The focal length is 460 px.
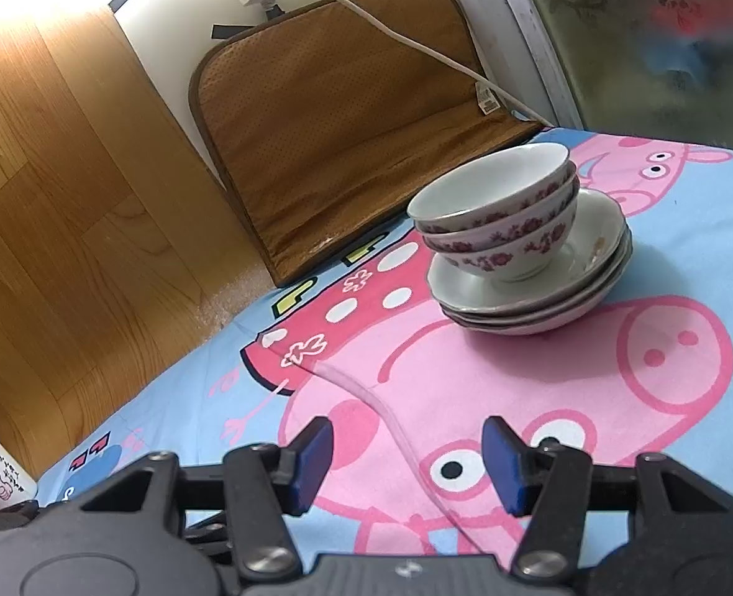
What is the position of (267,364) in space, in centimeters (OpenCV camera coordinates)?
(-8.0, 5.3, 36.4)

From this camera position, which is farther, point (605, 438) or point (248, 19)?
point (248, 19)

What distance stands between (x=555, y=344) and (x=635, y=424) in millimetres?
65

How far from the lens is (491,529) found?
159 millimetres

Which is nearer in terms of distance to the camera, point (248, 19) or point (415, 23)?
point (248, 19)

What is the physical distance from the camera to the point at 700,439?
0.452ft

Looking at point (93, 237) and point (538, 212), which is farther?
point (93, 237)

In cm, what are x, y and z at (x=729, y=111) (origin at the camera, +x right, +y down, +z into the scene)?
(38.1, -20.7, 35.1)

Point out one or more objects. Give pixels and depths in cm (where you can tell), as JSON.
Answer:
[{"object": "wood-grain panel", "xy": [46, 229], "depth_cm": 45.9}, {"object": "white cable", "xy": [417, 45]}, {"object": "brown cushion", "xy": [356, 123], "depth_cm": 53.5}]

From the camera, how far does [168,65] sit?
0.457 metres

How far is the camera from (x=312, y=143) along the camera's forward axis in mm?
526

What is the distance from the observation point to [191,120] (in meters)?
0.489

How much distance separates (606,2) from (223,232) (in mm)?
533

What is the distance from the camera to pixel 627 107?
489 millimetres

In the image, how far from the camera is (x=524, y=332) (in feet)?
0.700

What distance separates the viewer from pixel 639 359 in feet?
0.600

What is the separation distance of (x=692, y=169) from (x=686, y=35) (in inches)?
8.58

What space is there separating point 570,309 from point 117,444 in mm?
430
